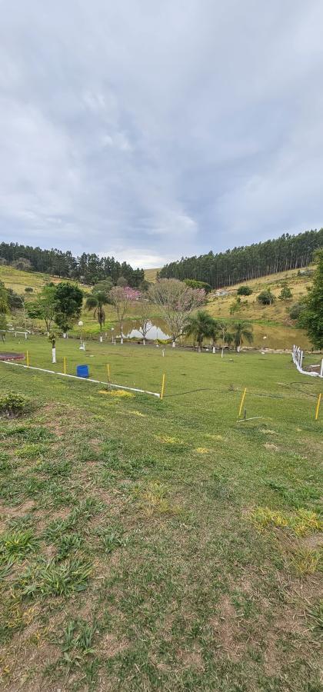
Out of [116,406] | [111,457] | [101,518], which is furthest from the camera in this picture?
[116,406]

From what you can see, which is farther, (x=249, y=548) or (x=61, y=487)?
(x=61, y=487)

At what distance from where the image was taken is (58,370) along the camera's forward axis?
14.9 metres

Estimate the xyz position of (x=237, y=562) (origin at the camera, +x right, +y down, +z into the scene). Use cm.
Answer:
(79, 225, 279)

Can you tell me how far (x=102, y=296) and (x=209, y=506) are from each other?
40.5 m

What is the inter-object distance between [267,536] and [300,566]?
447mm

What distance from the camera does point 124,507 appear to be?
347cm

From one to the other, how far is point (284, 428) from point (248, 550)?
5920mm

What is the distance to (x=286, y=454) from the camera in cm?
611

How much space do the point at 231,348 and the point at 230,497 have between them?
3449 cm

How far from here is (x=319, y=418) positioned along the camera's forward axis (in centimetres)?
959

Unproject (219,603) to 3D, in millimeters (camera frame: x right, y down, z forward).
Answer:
(511, 2264, 2357)

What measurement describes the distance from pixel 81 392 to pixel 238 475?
713cm

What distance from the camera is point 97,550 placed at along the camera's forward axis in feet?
9.16

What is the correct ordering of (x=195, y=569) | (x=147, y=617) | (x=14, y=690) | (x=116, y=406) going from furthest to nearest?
(x=116, y=406) → (x=195, y=569) → (x=147, y=617) → (x=14, y=690)

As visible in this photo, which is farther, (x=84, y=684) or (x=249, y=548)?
(x=249, y=548)

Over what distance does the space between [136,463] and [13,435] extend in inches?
99.5

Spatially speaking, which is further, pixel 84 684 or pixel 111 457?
pixel 111 457

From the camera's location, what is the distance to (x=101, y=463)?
446 cm

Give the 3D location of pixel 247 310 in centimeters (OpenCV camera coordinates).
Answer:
(2032, -847, 6347)

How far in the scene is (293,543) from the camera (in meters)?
3.07

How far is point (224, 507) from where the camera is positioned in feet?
12.1

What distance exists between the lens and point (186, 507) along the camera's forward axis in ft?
11.8
